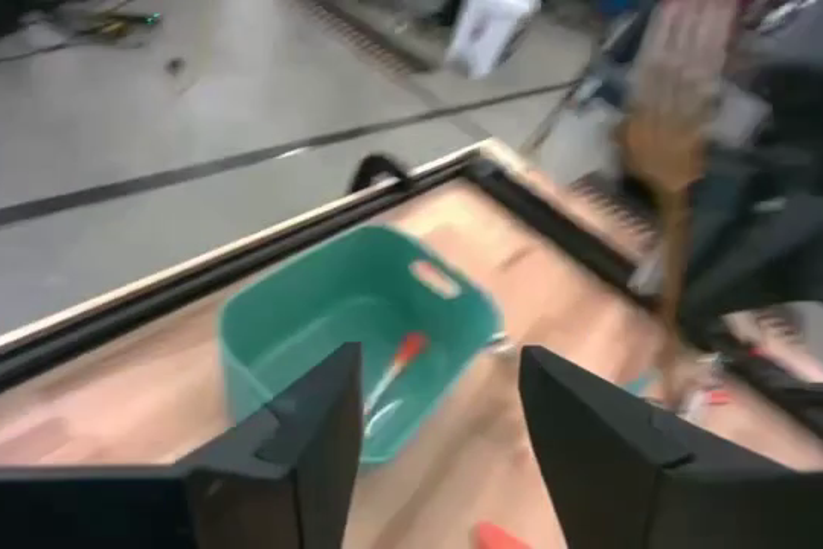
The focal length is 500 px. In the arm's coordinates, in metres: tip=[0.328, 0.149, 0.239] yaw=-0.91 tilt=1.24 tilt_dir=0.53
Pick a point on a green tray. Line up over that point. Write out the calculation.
Green tray: at (345, 295)
Spot straight below the gripper: below the picture
Gap right in the picture: about 0.017 m
Gap up in the picture: about 0.252 m
Picture right, in the arm's axes = (cos(yaw), sin(yaw)) = (cos(-0.91), sin(-0.91)) = (0.614, -0.790)
Picture up, in the arm's axes = (-sin(yaw), cos(yaw)) = (0.790, 0.614)
Move = gap right * picture right + gap up * picture up = 0.017 * (0.614, -0.790) + 0.252 * (0.790, 0.614) = (0.210, 0.141) m
New position = tip + move = (0.328, 0.149) + (0.210, 0.141) = (0.538, 0.290) m
Distance to move = sqrt(0.210^2 + 0.141^2) = 0.253 m
Lined up to begin with (within 0.02 m)? 0.253 >= 0.02, so no
